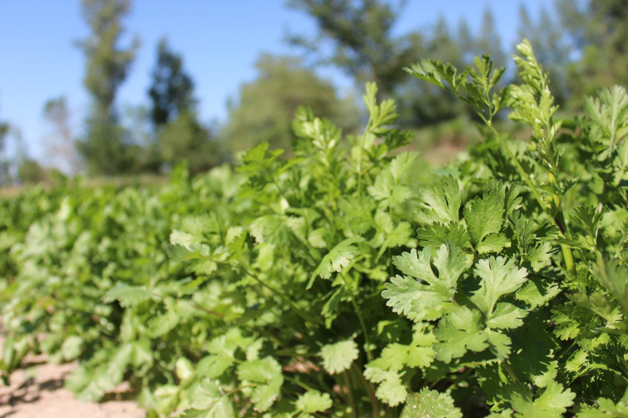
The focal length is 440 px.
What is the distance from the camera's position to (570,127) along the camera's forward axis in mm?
1516

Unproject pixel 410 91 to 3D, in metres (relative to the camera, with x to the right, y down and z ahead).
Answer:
(10.41, -12.66, 47.53)

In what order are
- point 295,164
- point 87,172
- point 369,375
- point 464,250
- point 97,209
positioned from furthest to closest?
point 87,172 → point 97,209 → point 295,164 → point 369,375 → point 464,250

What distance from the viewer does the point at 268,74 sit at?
47.3m

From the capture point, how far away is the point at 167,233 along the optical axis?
2.23 m

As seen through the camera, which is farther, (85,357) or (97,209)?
(97,209)

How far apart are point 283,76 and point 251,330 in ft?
153

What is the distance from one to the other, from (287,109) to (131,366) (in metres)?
43.9

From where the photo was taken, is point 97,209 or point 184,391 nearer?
point 184,391

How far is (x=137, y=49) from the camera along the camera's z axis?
1580 inches

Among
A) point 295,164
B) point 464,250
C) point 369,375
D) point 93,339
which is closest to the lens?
point 464,250

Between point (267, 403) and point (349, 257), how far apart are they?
532mm

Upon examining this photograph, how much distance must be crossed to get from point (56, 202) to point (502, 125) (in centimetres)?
3276

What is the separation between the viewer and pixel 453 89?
3.65 feet

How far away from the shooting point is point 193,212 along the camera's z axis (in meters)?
2.35

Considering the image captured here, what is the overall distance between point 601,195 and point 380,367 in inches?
36.1

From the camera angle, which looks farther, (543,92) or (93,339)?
(93,339)

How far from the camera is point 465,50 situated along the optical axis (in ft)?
202

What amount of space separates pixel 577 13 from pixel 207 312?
57714 millimetres

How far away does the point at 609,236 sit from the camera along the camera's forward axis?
1243 mm

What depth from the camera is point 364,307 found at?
140 centimetres

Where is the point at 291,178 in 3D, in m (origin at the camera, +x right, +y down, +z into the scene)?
(-0.08, -0.11, 1.60)

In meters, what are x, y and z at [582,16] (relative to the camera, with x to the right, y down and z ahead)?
(28.07, -20.13, 46.31)
